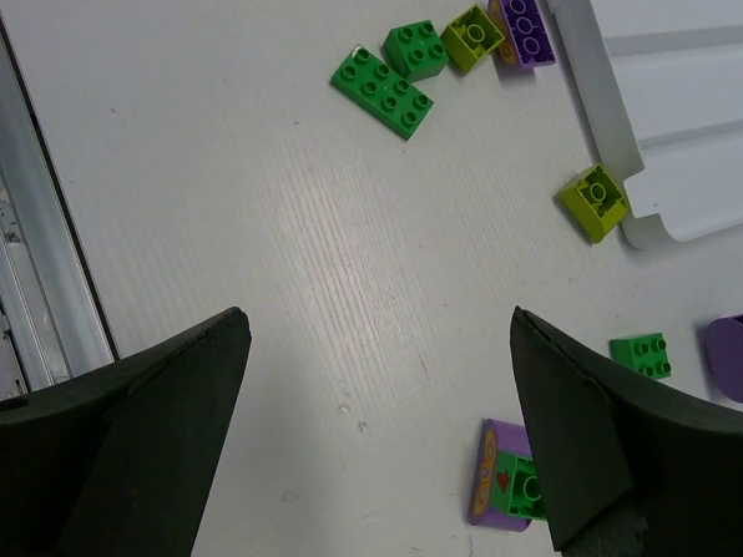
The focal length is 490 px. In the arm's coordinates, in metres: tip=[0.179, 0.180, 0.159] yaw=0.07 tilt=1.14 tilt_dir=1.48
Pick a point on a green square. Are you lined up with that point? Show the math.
Green square: pixel (516, 495)
Spot straight below the gripper: (304, 345)
Gap right in the picture ≈ 0.119 m
Gap up in the picture ≈ -0.084 m
Picture right, in the arm's axes = (cos(yaw), sin(yaw)) = (cos(0.07), sin(0.07)) = (0.998, 0.070)
Picture up, in the arm's axes = (-sin(yaw), cos(yaw)) = (-0.070, 0.998)
Move = gap right × picture right + gap up × picture up = 0.119 × (0.998, 0.070) + (-0.084) × (-0.070, 0.998) = (0.125, -0.076) m
New position = tip + move = (0.179, 0.180) + (0.125, -0.076) = (0.304, 0.104) m
Length of the move = √(0.125² + (-0.076)²) = 0.146 m
Lined up (within 0.02 m)? 0.146 ≥ 0.02, so no
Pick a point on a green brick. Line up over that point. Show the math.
Green brick: pixel (364, 77)
Spot straight below the gripper: (304, 345)
Gap right in the picture ≈ 0.028 m
Gap up in the picture ≈ 0.172 m
Picture right, in the arm's axes = (cos(yaw), sin(yaw)) = (cos(0.07), sin(0.07)) = (0.998, 0.070)
Picture up, in the arm's axes = (-sin(yaw), cos(yaw)) = (-0.070, 0.998)
Move = gap right × picture right + gap up × picture up = 0.028 × (0.998, 0.070) + 0.172 × (-0.070, 0.998) = (0.016, 0.174) m
New position = tip + move = (0.179, 0.180) + (0.016, 0.174) = (0.195, 0.354) m
Length of the move = √(0.016² + 0.174²) = 0.175 m
Already lined up (within 0.02 m)? 0.175 ≥ 0.02, so no
